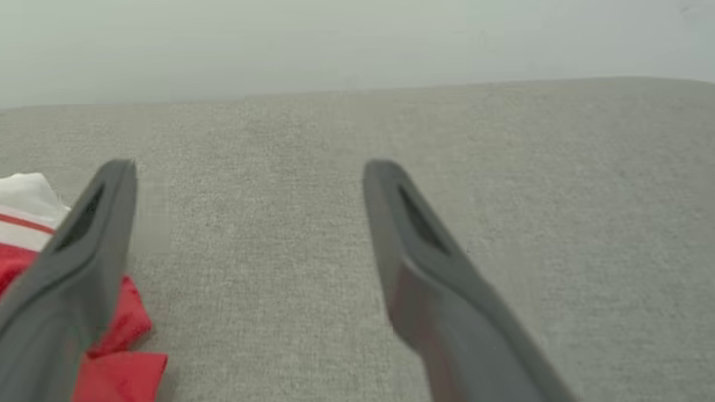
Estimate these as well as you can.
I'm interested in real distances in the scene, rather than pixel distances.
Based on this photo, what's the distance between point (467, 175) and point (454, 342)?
It comes to 31 cm.
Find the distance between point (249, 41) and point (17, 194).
It comes to 47 cm.
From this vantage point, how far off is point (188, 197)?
Somewhere near 36 cm.
